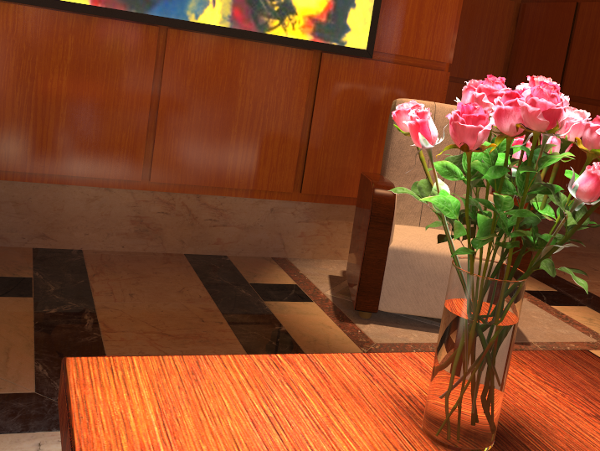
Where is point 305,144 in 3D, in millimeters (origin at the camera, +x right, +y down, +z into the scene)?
(27, -429, 3913)

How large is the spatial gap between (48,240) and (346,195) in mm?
1542

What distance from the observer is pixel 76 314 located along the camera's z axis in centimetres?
289

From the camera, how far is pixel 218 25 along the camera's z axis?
11.5 feet

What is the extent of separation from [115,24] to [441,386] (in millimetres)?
2751

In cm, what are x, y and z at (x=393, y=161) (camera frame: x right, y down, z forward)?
(45, -31, 356)

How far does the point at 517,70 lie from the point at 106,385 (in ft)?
19.8

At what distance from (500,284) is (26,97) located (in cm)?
282

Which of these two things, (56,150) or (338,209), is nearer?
(56,150)

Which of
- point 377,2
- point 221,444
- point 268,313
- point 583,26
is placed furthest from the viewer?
point 583,26

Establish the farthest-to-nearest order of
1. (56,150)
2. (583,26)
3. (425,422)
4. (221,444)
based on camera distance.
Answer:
(583,26)
(56,150)
(425,422)
(221,444)

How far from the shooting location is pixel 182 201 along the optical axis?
379 centimetres

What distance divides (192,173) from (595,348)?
2.08 metres

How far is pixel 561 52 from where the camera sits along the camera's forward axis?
605 cm

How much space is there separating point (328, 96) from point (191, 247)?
1.06 m

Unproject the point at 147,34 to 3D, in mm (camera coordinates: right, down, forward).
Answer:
(-720, -900, 3476)

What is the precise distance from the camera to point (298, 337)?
2990 mm

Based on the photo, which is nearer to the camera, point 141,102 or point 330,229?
point 141,102

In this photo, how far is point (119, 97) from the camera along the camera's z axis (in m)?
3.51

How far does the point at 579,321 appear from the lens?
3727 mm

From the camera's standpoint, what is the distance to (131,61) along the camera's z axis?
11.4ft

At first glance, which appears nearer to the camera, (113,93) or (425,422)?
(425,422)

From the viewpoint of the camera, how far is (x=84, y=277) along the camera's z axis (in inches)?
131
